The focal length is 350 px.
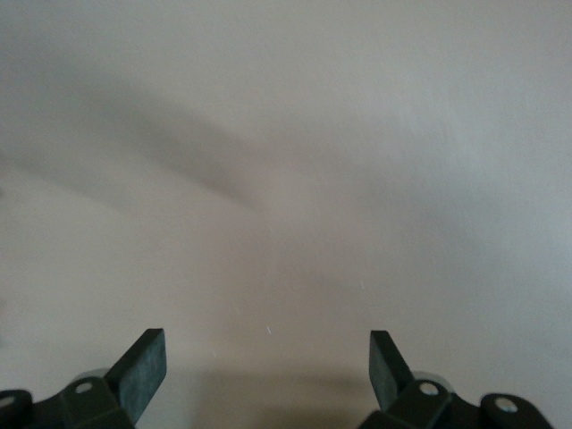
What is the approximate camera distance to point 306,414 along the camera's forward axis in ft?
1.238

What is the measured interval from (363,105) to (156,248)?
19.1 cm

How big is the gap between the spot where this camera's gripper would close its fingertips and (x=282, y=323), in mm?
158

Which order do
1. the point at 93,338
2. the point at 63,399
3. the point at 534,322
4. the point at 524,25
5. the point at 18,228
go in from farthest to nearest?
the point at 534,322 > the point at 93,338 > the point at 18,228 > the point at 524,25 > the point at 63,399

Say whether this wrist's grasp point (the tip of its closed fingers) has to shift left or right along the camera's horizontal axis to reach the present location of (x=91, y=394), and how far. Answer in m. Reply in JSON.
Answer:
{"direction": "left", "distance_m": 0.049}

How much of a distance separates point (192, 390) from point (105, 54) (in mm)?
309

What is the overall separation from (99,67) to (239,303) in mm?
207

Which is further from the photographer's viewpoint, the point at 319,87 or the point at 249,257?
the point at 249,257

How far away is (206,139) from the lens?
0.243 meters

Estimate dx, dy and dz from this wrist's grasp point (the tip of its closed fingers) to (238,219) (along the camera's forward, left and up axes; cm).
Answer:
(10.7, 2.9, 6.1)

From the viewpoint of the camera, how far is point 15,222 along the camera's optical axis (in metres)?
0.260

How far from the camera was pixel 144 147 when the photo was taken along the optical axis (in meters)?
0.243

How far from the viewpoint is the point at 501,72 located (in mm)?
235

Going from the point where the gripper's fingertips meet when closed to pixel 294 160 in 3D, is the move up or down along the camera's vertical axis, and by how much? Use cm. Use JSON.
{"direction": "up", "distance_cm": 10.5}

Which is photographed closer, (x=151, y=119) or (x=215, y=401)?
(x=151, y=119)

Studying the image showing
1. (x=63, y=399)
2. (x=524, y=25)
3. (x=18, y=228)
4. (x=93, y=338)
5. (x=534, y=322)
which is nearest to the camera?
(x=63, y=399)

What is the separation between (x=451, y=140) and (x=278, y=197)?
13.5 centimetres

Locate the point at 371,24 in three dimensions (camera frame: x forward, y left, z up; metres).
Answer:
(0.218, -0.052, 0.123)

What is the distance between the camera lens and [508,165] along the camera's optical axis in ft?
0.869

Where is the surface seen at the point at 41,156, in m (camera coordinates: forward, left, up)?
(0.241, 0.174, 0.043)

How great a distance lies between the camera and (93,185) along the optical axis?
0.827 ft

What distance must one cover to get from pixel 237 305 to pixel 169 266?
6.8 centimetres

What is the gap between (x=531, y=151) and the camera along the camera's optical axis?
10.29 inches

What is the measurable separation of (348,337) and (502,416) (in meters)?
0.248

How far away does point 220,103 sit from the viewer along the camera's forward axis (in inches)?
9.17

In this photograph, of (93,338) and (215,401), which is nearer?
(93,338)

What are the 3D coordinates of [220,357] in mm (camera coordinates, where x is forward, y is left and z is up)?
(333, 66, -134)
